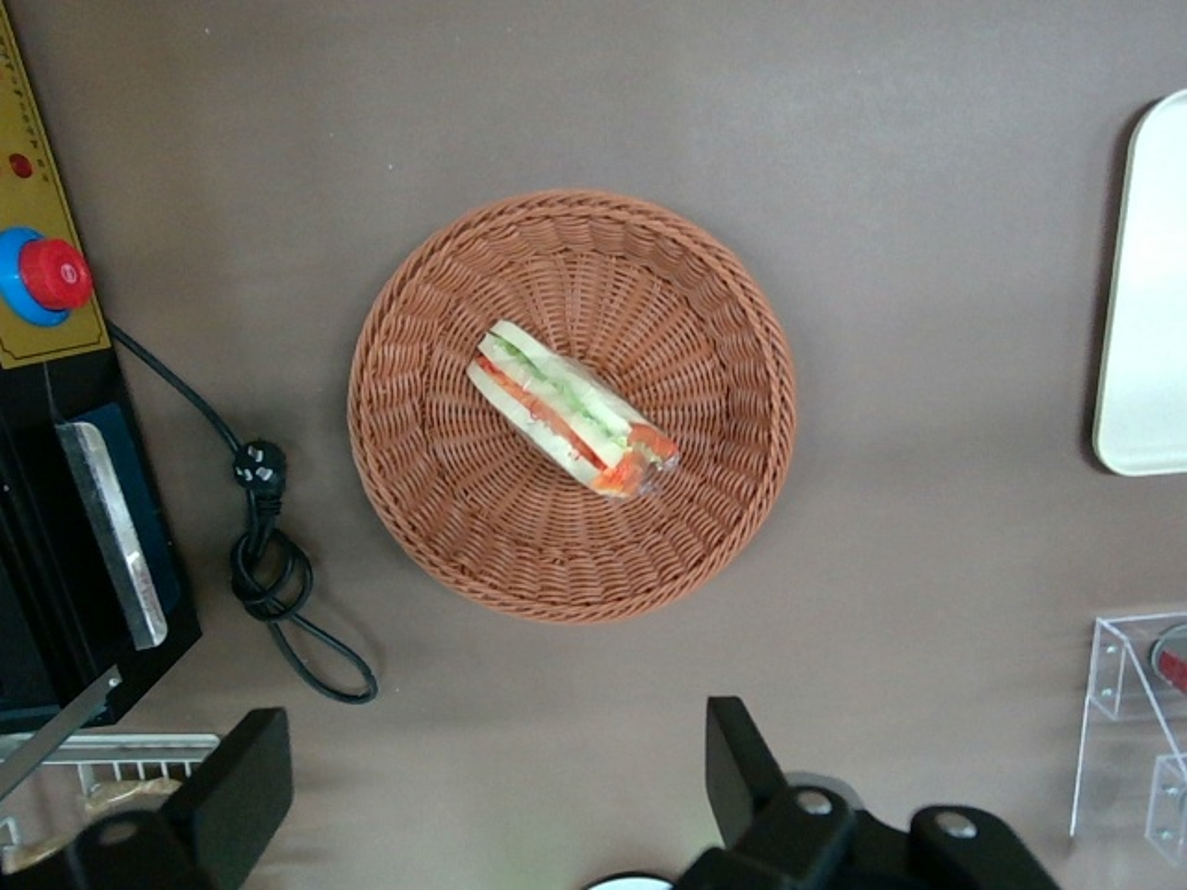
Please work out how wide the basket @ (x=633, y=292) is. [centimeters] 29
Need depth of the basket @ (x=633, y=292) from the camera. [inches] 19
